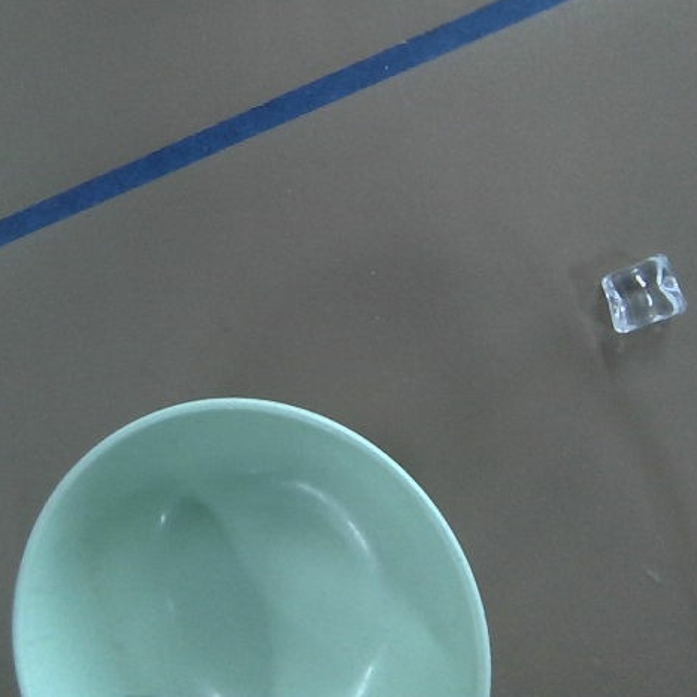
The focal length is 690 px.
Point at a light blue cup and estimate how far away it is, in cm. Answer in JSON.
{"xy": [236, 548], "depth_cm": 24.4}
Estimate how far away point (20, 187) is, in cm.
27.0
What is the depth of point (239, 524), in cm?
24.4
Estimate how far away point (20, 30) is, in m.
0.271
